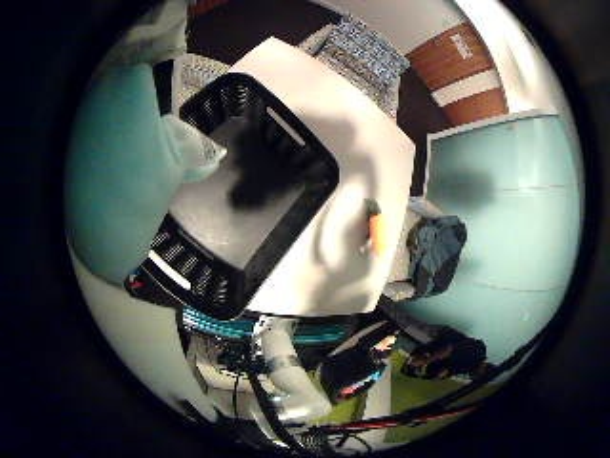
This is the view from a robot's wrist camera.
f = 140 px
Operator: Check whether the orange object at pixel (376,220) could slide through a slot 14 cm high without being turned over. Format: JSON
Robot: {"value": true}
